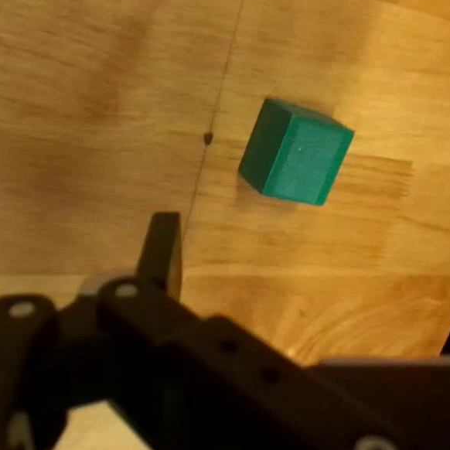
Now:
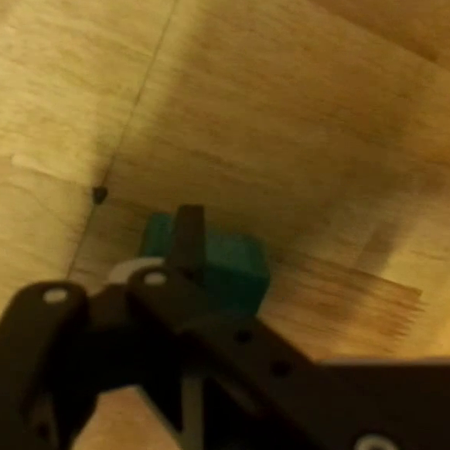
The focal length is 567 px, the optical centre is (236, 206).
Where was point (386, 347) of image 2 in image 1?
[394, 206]
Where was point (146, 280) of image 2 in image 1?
on the gripper
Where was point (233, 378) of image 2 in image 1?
on the gripper
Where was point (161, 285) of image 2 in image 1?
on the gripper
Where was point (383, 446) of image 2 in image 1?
on the gripper
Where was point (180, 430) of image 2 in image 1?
on the gripper
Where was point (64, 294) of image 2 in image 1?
on the gripper
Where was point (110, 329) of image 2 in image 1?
on the gripper
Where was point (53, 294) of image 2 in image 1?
on the gripper
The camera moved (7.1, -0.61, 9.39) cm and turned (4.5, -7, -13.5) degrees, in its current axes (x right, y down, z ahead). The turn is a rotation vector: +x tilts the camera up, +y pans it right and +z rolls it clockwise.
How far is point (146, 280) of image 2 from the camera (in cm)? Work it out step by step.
Match in image 1: it moves with the camera, so can't triangulate
Depth by eye ≈ 11.7 cm
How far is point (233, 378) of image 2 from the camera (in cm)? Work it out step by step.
Match in image 1: it moves with the camera, so can't triangulate
Depth by eye ≈ 8.4 cm
